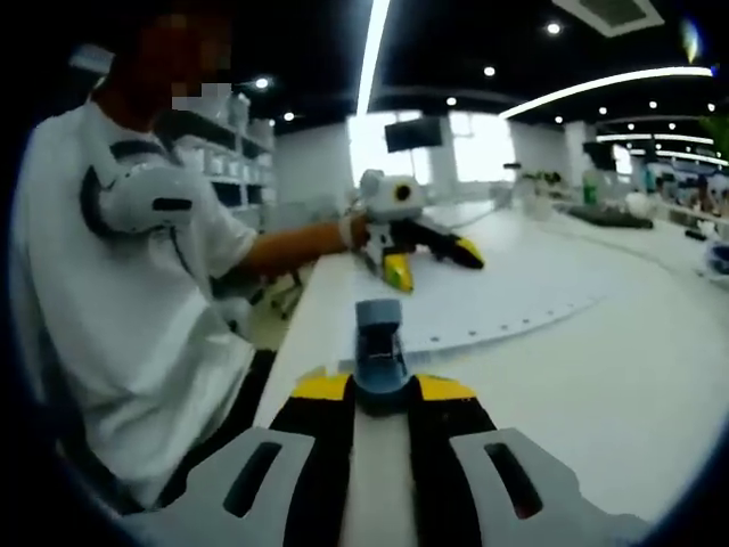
Input: I need to know: is the point at (427, 309) nearer the camera than the point at (509, 128) is?
Output: yes
Input: From the camera, how far is the point at (332, 158), in mm? A rough figure will do.
Output: 4101 mm
Input: So how far is the point at (427, 309) from the point at (370, 264), in mm? A rough figure will do.
Output: 165 mm
Input: What is the depth value of the point at (483, 325), in mm? A rough figure will do.
Output: 167 mm
Input: Let me know the depth of the point at (370, 264). Report lengths in mm. A rough figure will do.
Output: 357 mm
Input: How far from the camera would you say the point at (426, 218) is, in mm? A rough figure will do.
Output: 348 mm
Input: What's the distance from my viewpoint to the point at (553, 213), in mm? A rough figure will do.
Output: 638 mm
